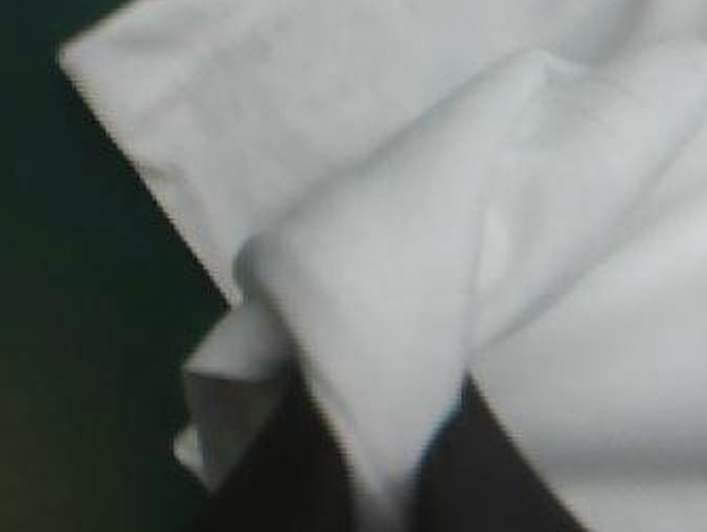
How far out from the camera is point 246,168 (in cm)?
21.9

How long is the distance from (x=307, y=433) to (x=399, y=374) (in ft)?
0.042

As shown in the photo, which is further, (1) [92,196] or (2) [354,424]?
(1) [92,196]

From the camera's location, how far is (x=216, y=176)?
22.0 centimetres

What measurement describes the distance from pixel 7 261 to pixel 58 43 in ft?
0.159

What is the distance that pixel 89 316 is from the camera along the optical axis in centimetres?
23.1

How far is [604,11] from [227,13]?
79 millimetres

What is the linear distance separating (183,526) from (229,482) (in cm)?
15.4

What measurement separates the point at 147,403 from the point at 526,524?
16.2cm

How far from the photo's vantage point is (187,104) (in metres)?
0.219

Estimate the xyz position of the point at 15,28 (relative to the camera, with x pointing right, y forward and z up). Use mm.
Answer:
(-72, 221, 51)

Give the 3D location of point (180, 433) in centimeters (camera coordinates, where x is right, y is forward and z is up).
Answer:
(-3.7, 23.3, -3.6)

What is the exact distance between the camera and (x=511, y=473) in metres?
0.089

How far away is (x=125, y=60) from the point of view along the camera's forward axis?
0.713 ft

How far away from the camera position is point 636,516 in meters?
0.213

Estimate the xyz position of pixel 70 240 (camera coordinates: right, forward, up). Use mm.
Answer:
(-61, 228, 6)

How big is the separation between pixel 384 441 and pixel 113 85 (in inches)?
5.59

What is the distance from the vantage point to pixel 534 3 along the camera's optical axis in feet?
0.707

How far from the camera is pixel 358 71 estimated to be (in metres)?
0.216

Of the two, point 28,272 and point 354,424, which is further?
point 28,272
